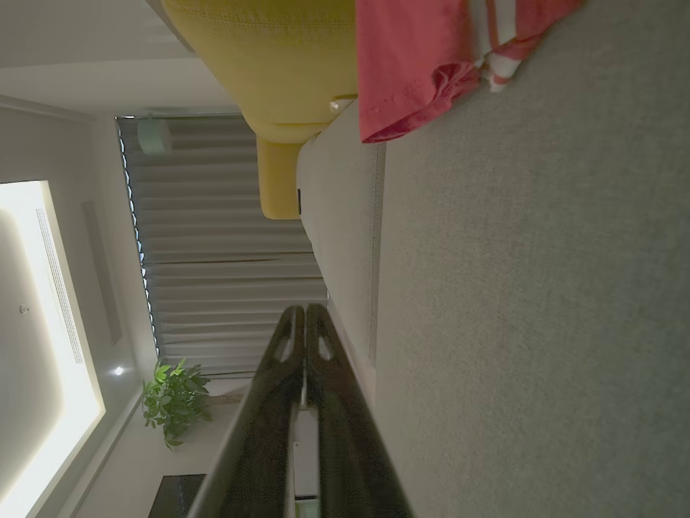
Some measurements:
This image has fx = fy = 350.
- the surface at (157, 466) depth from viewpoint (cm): 277
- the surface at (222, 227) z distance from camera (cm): 380
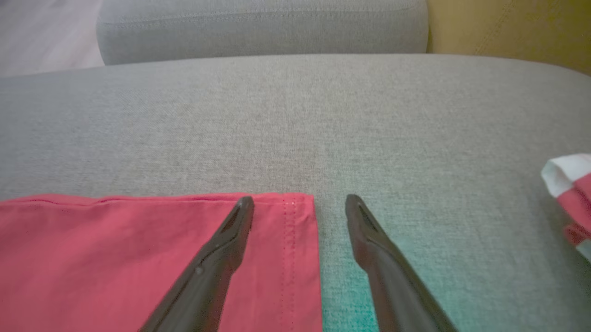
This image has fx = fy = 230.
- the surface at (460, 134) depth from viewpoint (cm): 15
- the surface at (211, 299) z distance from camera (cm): 6
